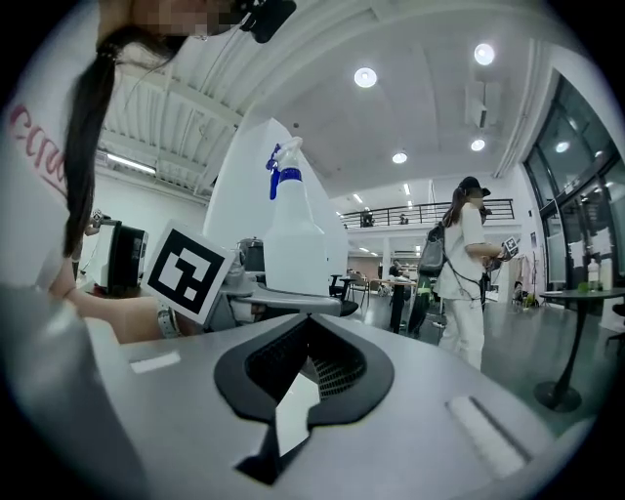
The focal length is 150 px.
> Can you tell how far the spot at column 396, row 127 is from the camera?
3.70 m
> Say the depth of the spot at column 376, row 129.
4.01 m
> Estimate the camera's range to the spot at column 378, row 216.
6.25 m
> Range to the spot at column 329, row 140?
4.87 m
> How much farther off is the spot at column 191, row 191 than the spot at column 214, row 256?
3.32 m
